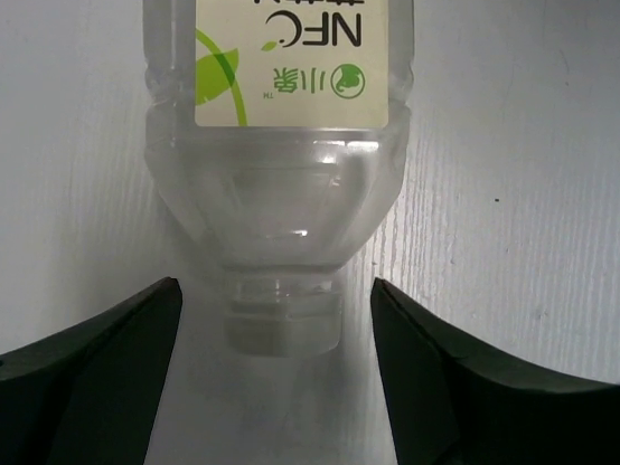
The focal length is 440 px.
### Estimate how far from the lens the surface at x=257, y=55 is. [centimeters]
11.4

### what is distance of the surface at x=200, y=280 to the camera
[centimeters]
19.1

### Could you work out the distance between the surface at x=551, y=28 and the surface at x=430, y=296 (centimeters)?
13.3

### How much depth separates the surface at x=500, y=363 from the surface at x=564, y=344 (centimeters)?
11.5

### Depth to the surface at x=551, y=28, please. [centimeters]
20.1

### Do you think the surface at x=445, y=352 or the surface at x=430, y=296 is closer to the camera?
surface at x=445, y=352

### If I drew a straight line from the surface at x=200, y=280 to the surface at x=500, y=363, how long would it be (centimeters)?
13.8

